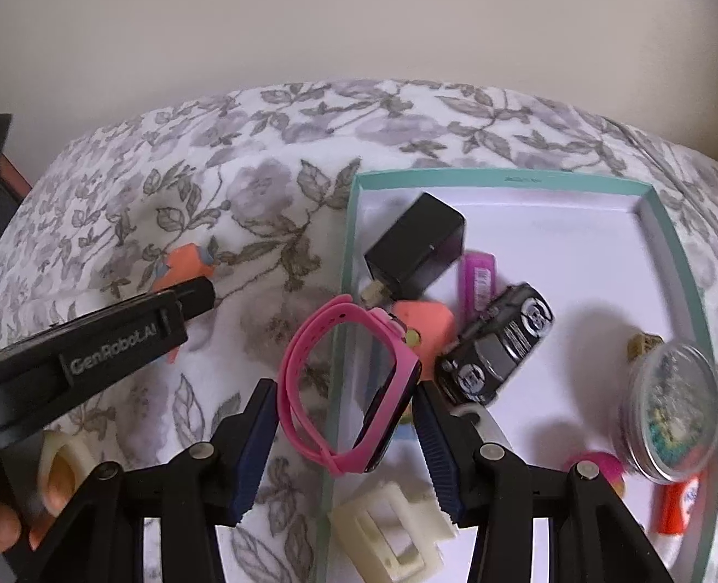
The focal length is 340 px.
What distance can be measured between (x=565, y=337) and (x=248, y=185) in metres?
0.262

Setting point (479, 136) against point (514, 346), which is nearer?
point (514, 346)

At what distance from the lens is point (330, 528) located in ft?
0.412

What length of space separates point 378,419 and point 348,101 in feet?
1.024

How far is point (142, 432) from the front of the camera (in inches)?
7.14

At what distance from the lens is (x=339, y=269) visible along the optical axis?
0.705 ft

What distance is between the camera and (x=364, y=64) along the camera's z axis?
31.6 centimetres

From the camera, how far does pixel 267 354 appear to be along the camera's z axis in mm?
196

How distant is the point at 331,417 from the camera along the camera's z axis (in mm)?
150

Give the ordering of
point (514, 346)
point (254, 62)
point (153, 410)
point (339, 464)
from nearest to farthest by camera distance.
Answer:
point (339, 464) < point (514, 346) < point (153, 410) < point (254, 62)

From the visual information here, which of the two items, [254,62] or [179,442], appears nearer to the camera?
[179,442]

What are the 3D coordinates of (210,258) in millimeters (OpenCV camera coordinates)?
(-113, -26, 239)

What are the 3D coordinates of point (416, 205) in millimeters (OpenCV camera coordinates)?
(31, -46, 175)

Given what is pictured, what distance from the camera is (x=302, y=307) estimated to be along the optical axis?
206 millimetres

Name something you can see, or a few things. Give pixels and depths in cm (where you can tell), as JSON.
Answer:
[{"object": "round glitter jar", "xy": [675, 412]}, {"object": "black charger", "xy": [416, 244], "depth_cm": 16.6}, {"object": "pink watch", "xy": [352, 389], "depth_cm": 17.3}, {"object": "black toy car", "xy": [498, 342], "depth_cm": 13.7}, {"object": "teal-rimmed box", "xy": [348, 263], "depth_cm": 18.7}, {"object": "cream plastic clip", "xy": [391, 542], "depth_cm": 11.5}]

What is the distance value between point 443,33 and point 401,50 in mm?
50

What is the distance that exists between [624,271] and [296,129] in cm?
30.6

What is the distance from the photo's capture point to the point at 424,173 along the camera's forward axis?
0.205 metres
